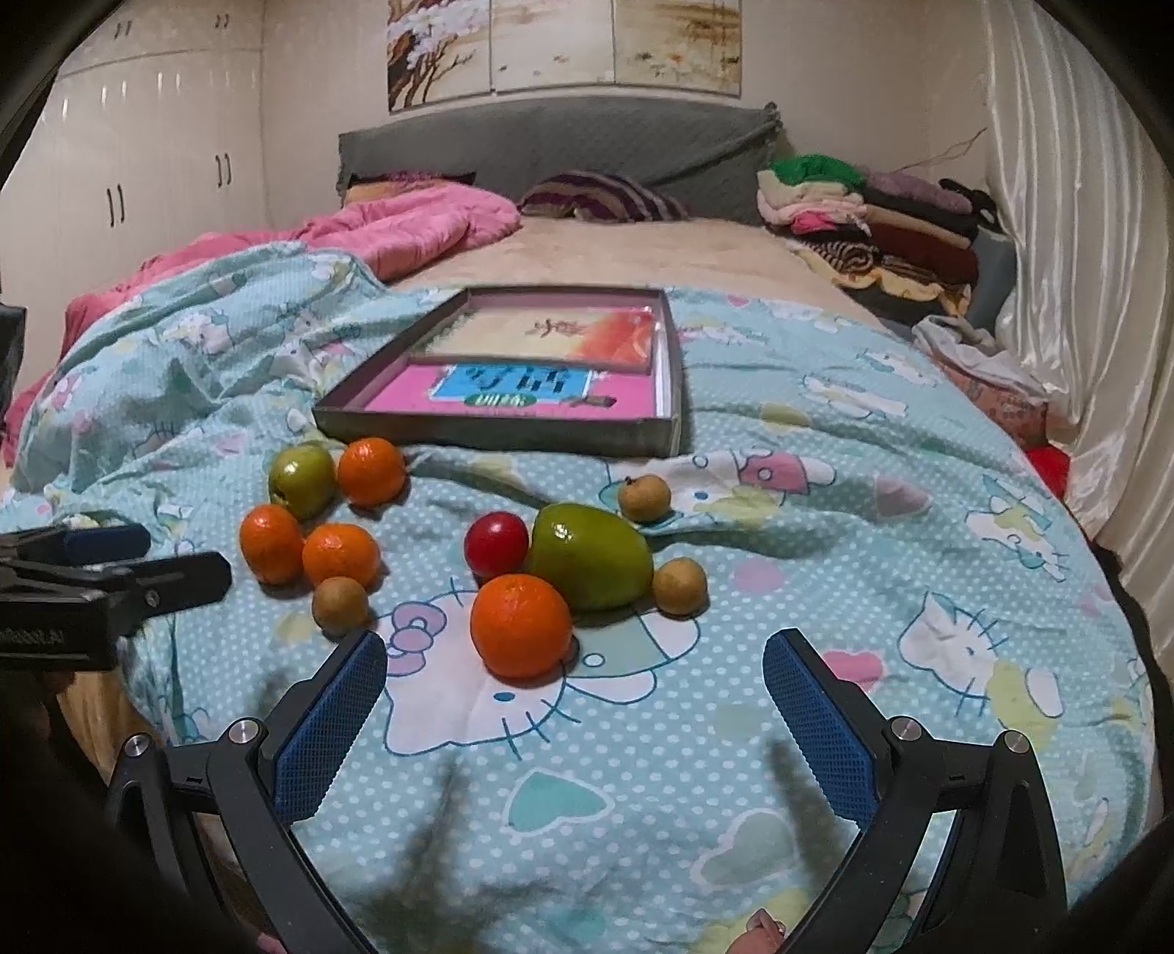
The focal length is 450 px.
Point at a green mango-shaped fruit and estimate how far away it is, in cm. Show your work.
Position in the image: (585, 551)
Edge pixels: (530, 547), (652, 574)
Apparent span = √((652 − 530)² + (574 − 547)²) = 125 px
Actual span ≈ 5.1 cm
Distance from the camera = focal length × actual span ÷ apparent span = 450 × 5.1 ÷ 125 = 18.4 cm
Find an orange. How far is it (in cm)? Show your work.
Position in the image: (519, 621)
Edge pixels: (469, 627), (571, 627)
Apparent span = 571 − 469 = 102 px
Actual span ≈ 3.7 cm
Distance from the camera = focal length × actual span ÷ apparent span = 450 × 3.7 ÷ 102 = 16.3 cm
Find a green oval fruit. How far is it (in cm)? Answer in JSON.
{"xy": [299, 472], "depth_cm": 21.0}
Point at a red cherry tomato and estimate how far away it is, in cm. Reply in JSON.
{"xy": [495, 541], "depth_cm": 18.8}
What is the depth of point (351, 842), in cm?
10.0
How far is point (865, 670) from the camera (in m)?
0.146
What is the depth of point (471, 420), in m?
0.233
